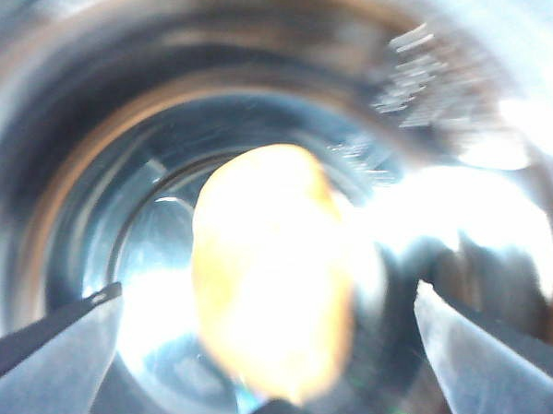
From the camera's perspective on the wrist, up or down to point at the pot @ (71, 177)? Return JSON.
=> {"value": "up"}
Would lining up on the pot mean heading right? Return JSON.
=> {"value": false}
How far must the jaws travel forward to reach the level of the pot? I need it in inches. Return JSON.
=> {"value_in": 2}
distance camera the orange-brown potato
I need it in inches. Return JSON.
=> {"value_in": 5}
